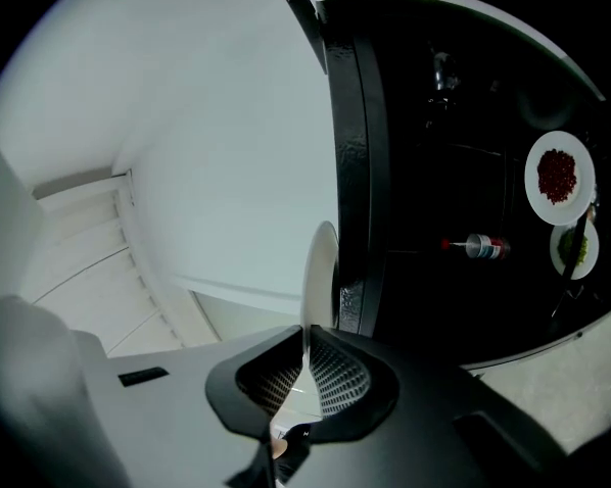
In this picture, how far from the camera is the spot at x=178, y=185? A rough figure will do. around 618 millimetres
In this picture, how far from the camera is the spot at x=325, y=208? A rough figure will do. around 453 millimetres
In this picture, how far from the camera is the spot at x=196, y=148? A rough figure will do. around 506 millimetres
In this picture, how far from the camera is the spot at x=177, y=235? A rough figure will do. around 762 millimetres
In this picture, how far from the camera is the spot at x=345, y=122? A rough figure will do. around 77 millimetres
